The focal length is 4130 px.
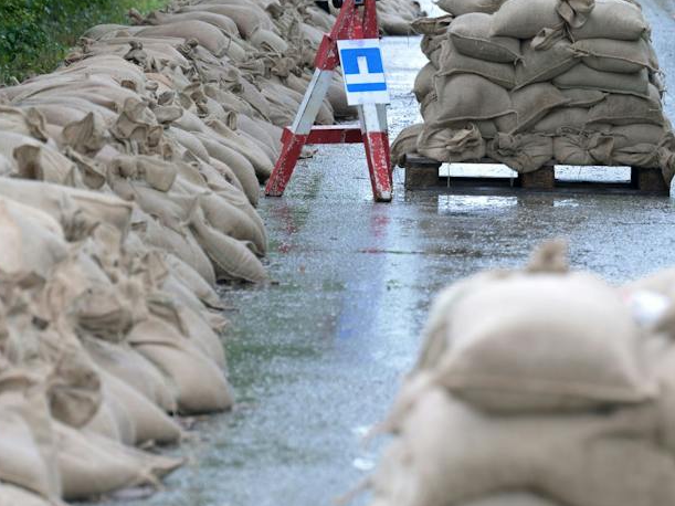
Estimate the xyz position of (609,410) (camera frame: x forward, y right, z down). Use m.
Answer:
(8.68, 0.57, 0.33)

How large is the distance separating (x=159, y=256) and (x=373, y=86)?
7.52 m

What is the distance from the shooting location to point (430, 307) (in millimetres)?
19091

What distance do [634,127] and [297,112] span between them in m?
2.22

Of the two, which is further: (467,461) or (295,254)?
(295,254)

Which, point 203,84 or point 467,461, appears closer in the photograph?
point 467,461

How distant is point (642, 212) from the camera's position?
2409cm

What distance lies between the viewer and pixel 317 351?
683 inches

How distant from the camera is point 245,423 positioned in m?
15.2

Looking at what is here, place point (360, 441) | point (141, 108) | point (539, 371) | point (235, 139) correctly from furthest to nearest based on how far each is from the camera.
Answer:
point (235, 139) > point (141, 108) > point (360, 441) > point (539, 371)

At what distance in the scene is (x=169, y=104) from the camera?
2148cm

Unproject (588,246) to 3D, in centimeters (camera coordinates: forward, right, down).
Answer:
(2190, 133, -3)

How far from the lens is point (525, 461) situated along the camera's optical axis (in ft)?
28.3

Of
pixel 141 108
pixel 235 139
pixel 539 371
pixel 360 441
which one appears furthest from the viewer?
pixel 235 139

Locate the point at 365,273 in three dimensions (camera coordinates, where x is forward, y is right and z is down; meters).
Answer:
(20.64, 0.14, 0.10)

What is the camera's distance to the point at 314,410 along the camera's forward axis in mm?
15505

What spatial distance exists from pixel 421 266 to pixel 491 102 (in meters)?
4.06

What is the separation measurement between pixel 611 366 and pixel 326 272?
12137mm

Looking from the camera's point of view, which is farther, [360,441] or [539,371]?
[360,441]

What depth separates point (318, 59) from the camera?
79.1ft

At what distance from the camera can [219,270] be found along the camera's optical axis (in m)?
19.6

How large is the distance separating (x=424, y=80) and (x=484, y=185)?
756mm

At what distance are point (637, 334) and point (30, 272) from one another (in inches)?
197
